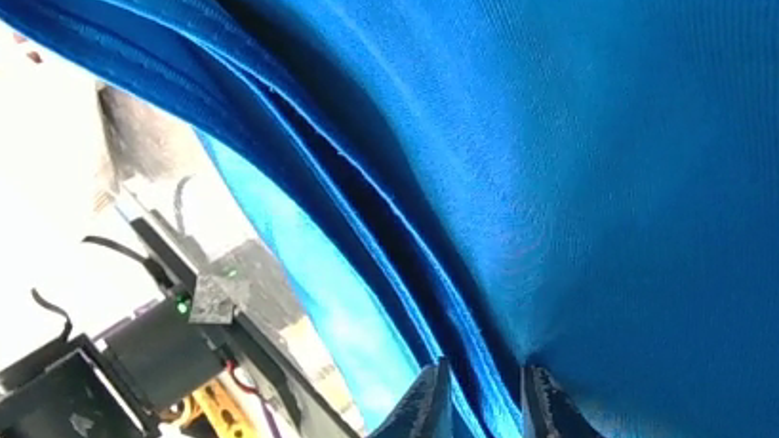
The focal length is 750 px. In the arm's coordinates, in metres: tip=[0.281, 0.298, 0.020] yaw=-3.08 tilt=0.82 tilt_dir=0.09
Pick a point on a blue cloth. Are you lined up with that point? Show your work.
Blue cloth: pixel (736, 147)
Spot straight below the gripper: (504, 368)
Error right in the image ≈ 0.033 m
Error up in the image ≈ 0.078 m
Image right, in the arm's axes = (cos(yaw), sin(yaw)) = (cos(-3.08), sin(-3.08)) = (-0.998, -0.062)
Image up, in the arm's axes = (-sin(yaw), cos(yaw)) = (0.062, -0.998)
Move = error right * image right + error up * image up = 0.033 * (-0.998, -0.062) + 0.078 * (0.062, -0.998) = (-0.028, -0.080) m
Target = tip + move = (0.281, 0.298) + (-0.028, -0.080) = (0.253, 0.218) m
Distance to move = sqrt((-0.028)^2 + (-0.080)^2) = 0.085 m
Lined up (within 0.02 m)? 0.085 >= 0.02, so no
